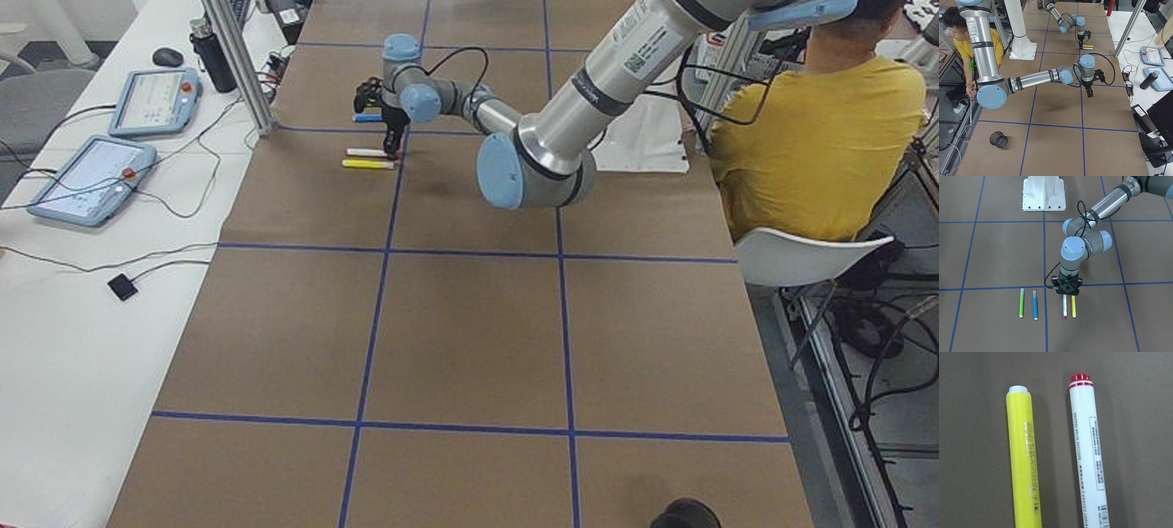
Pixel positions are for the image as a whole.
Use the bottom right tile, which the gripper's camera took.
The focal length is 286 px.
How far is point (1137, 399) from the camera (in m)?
0.18
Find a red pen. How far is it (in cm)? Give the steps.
Location: (1093, 478)
Edges: (1078, 478), (1103, 475)
Size in pixels = sqrt((1103 - 1078)^2 + (478 - 475)^2) = 25 px
Real size: about 1.5 cm
Distance from the camera = focal length * real size / size in pixels = 286 * 1.5 / 25 = 17.2 cm
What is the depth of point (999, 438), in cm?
18.1
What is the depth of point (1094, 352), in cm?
19.1
